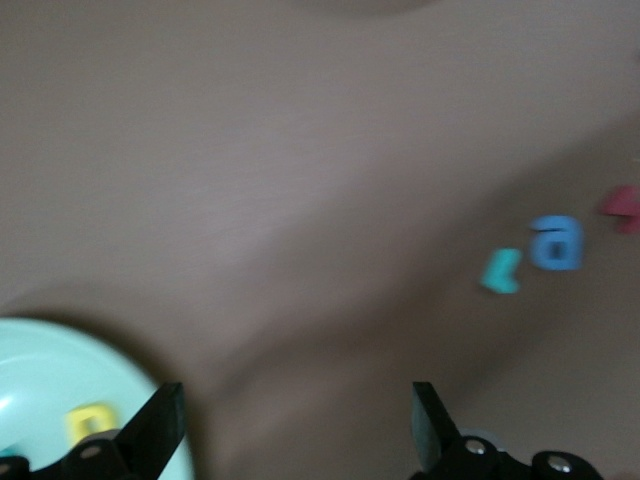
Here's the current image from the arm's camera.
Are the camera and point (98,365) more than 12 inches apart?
No

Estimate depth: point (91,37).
The camera sees point (91,37) at a depth of 8.8 inches.

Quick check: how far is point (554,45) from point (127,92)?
The real-world distance between point (554,45) and point (127,92) is approximately 10.0 inches.

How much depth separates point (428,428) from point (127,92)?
The distance from the camera to point (127,92) minus the distance to point (428,428) comes out to 4.1 inches.

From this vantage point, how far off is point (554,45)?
Seen from the camera, point (554,45) lies at a depth of 8.9 inches.

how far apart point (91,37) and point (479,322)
Between point (91,37) and point (479,322), the distance is 11.3 inches.

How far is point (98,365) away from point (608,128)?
The Euclidean distance from point (98,365) to point (608,128) measures 13.2 inches.

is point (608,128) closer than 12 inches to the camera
Yes

